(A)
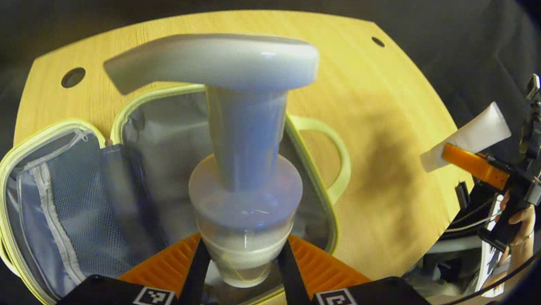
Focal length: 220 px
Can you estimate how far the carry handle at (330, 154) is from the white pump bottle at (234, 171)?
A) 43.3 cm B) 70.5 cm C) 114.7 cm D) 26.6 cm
D
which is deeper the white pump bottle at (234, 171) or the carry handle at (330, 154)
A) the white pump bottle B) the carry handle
B
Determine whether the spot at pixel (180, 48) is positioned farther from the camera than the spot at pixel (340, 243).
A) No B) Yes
A
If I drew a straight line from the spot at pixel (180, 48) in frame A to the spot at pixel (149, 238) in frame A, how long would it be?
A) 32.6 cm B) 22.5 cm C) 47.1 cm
B
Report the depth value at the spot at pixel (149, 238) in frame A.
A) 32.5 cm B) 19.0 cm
B
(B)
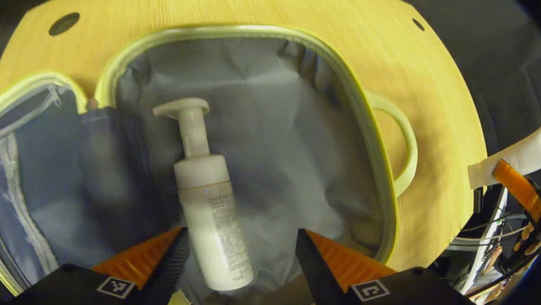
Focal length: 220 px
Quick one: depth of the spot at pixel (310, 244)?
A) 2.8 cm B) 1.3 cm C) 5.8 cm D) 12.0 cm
D
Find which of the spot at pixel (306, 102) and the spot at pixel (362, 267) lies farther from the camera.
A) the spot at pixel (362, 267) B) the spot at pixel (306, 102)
B
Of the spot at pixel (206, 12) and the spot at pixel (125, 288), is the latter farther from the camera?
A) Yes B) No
B
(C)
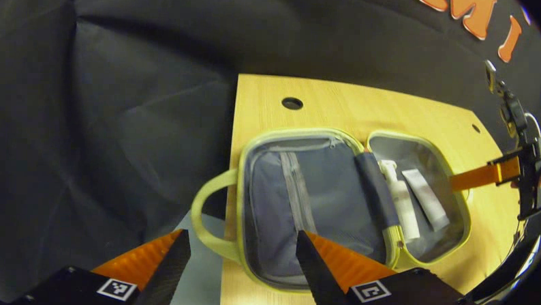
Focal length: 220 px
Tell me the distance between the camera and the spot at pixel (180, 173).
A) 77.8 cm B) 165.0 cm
A
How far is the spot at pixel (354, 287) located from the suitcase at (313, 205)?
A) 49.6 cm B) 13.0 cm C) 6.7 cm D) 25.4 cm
D
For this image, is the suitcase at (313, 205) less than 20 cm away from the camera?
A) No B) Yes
A
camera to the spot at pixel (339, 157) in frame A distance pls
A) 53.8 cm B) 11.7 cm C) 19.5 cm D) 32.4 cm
D
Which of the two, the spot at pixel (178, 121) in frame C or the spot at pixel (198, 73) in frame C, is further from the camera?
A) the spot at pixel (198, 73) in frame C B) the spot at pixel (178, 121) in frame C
B
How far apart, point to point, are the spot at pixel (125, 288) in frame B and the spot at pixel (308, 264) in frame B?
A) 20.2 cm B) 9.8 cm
B
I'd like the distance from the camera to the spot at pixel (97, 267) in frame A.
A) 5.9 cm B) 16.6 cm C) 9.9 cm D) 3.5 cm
B
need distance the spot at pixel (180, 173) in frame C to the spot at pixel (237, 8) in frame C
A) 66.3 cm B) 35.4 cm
A
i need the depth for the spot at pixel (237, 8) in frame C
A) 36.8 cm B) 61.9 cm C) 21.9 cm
A
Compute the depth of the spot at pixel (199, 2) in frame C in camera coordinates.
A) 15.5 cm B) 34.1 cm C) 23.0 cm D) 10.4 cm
B
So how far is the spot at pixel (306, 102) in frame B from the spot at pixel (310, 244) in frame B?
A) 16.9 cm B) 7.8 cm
A
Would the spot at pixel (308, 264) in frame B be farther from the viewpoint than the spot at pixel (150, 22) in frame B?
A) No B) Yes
A
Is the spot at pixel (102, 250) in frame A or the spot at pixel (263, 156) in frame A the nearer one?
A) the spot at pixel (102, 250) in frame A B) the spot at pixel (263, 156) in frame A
B
